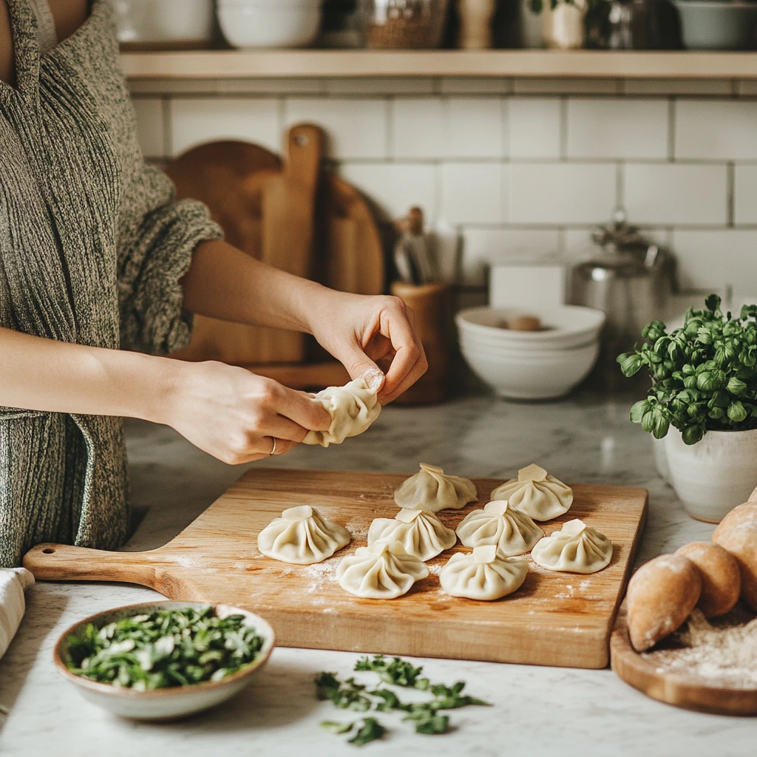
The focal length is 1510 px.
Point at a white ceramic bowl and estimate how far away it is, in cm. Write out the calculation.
Pixel: (169, 696)
Edges: (63, 676), (265, 662)
Size in pixels = sqrt((265 - 63)^2 + (676 - 662)^2) = 202 px
Physical size ≈ 13.2 cm
Depth = focal length * physical size / size in pixels = 1510 * 13.2 / 202 = 98.7 cm
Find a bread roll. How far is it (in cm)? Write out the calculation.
Pixel: (661, 599)
Edges: (633, 648), (684, 557)
Size in pixels = sqrt((684 - 633)^2 + (648 - 557)^2) = 104 px
Physical size ≈ 7.3 cm
Depth = focal length * physical size / size in pixels = 1510 * 7.3 / 104 = 106.0 cm
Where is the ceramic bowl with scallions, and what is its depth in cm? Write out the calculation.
Pixel: (164, 656)
Edges: (55, 665), (272, 647)
Size in pixels = sqrt((272 - 55)^2 + (665 - 647)^2) = 218 px
Physical size ≈ 14.5 cm
Depth = focal length * physical size / size in pixels = 1510 * 14.5 / 218 = 100.4 cm
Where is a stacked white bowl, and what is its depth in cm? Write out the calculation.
Pixel: (531, 350)
Edges: (461, 349), (599, 349)
Size in pixels = 599 - 461 = 138 px
Physical size ≈ 16.4 cm
Depth = focal length * physical size / size in pixels = 1510 * 16.4 / 138 = 179.4 cm
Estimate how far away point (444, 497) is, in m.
1.341
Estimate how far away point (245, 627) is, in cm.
104.6
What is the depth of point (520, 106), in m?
1.874
